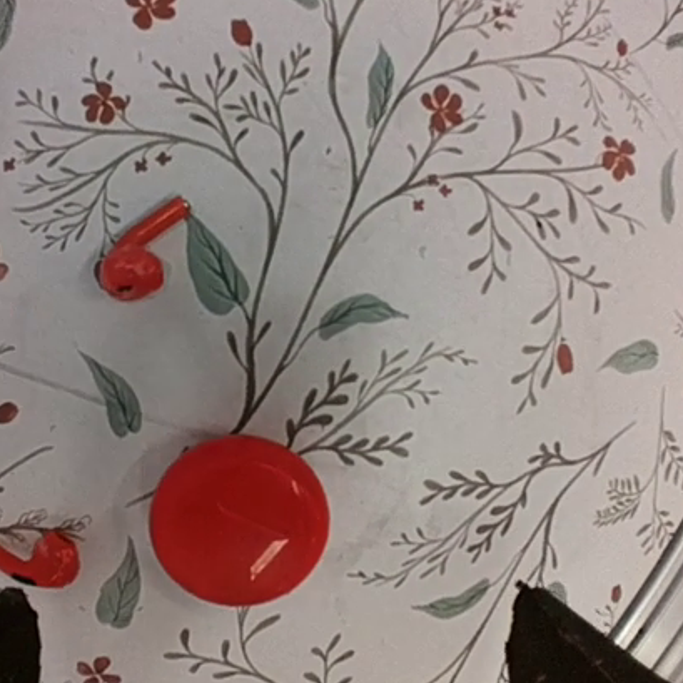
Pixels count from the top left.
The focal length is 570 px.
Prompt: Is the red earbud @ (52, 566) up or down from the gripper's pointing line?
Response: down

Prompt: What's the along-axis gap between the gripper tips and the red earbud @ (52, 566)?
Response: 3.9 centimetres

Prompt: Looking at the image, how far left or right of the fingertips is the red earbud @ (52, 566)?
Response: 6.2 centimetres left

